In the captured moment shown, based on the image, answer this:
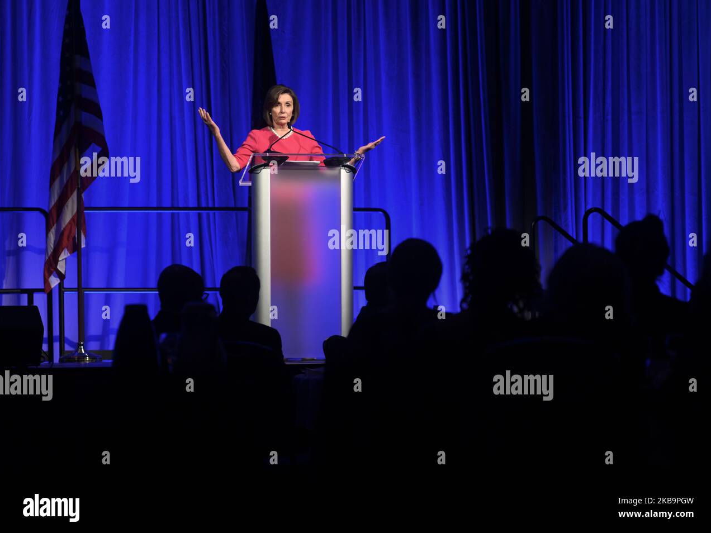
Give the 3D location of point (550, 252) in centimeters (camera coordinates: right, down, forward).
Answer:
(156, -11, 1216)

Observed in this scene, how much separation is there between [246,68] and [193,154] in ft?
2.68

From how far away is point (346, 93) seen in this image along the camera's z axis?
40.4 feet

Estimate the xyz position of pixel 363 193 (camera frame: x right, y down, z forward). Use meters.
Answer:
(0.07, -0.59, 12.22)

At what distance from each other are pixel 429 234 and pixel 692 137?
7.51 ft

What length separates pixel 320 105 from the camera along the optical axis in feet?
40.2

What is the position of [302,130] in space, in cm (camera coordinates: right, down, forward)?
(-41, -105, 1175)

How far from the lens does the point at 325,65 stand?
12.3 meters

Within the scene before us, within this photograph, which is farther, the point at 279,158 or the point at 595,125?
the point at 595,125

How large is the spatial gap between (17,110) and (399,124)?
9.88 feet

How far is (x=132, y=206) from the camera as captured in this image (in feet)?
36.7

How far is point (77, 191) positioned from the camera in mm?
8620

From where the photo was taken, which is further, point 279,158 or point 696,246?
point 696,246

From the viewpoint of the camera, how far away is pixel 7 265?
11.4 metres

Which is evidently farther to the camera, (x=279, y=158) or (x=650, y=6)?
(x=650, y=6)

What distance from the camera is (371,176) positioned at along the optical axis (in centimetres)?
1230

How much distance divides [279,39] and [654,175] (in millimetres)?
3240

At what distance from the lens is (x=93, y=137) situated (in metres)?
8.73

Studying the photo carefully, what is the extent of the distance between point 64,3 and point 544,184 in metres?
4.03

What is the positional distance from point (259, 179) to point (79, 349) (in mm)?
1497

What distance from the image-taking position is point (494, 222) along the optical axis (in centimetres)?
1238
